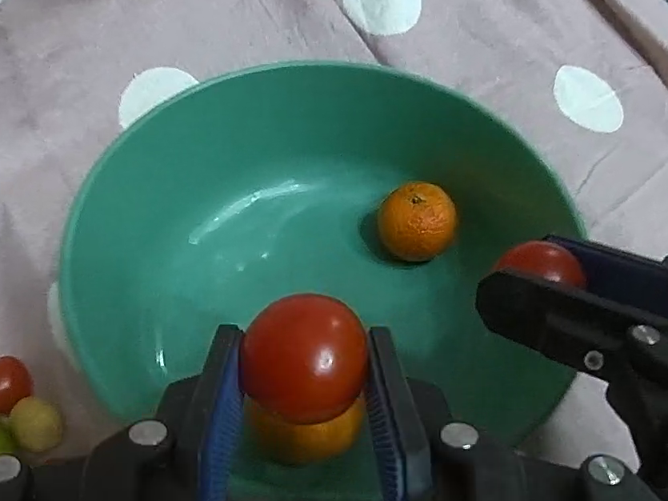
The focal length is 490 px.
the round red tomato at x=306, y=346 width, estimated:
3 cm.
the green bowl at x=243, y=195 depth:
27 cm.
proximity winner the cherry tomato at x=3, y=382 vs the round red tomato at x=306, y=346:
The round red tomato.
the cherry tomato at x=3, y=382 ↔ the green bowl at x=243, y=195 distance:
16 cm.
